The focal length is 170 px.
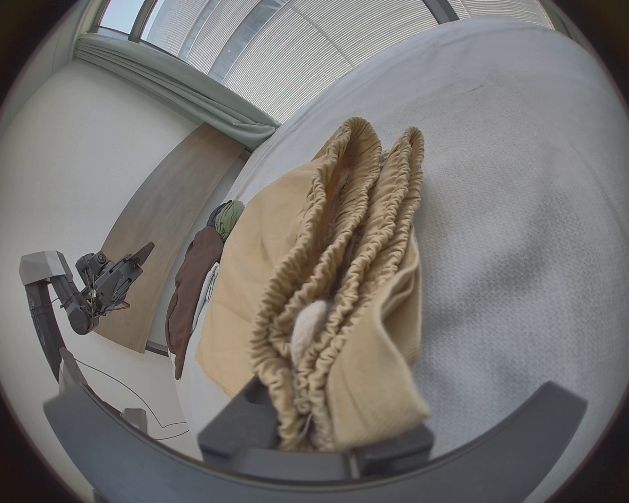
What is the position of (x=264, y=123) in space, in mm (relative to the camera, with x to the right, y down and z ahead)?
(-341, -899, 991)

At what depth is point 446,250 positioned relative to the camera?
0.068m

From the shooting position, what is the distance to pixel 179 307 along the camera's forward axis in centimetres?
36.1

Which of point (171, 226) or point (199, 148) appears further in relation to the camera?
point (199, 148)

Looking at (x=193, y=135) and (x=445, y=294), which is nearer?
(x=445, y=294)

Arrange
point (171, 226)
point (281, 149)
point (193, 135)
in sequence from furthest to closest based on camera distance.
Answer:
1. point (193, 135)
2. point (171, 226)
3. point (281, 149)

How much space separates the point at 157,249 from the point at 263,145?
84.7cm

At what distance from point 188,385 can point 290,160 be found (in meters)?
0.486

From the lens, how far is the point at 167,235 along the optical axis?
0.722 meters

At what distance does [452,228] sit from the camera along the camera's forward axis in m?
0.069

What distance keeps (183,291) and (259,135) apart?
43.93 inches

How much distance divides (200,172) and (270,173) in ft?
2.848

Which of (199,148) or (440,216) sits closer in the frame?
(440,216)

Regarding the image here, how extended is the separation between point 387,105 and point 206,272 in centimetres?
46.2

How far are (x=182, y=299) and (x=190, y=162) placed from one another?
96.7 cm

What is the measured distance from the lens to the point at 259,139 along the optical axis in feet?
3.377

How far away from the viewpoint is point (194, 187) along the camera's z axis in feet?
2.846

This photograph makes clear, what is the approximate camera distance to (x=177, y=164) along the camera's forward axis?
2.639ft

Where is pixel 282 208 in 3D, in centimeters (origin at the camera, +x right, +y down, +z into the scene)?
(-2.9, -4.1, 15.7)

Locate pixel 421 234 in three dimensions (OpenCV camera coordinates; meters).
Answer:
(0.058, -0.009, 0.081)

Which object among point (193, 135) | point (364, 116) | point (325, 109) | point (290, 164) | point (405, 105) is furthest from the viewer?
point (193, 135)
